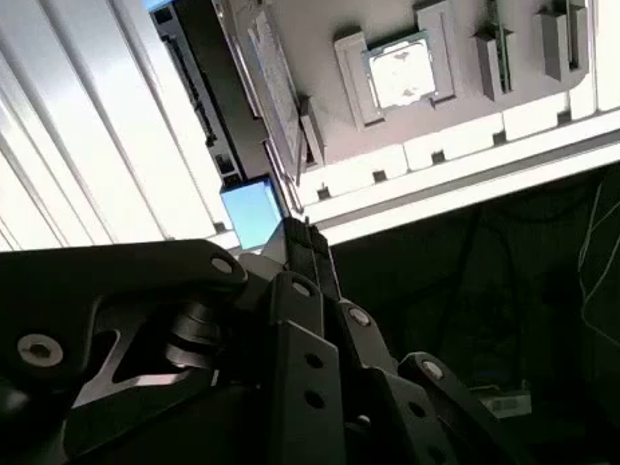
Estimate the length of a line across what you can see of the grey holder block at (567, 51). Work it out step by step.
True span ≈ 3.5 cm
Edges: (561, 13), (572, 78)
Apparent span = √((572 − 561)² + (78 − 13)²) = 66 px
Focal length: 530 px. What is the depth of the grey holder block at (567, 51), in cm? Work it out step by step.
Distance from the camera = focal length × true span ÷ apparent span = 530 × 3.5 ÷ 66 = 28.1 cm
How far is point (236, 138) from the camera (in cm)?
19.8
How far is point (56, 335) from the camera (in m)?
0.08
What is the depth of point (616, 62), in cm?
31.4
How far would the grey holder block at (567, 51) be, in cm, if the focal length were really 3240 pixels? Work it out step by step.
Distance from the camera = focal length × true span ÷ apparent span = 3240 × 3.5 ÷ 66 = 171.8 cm
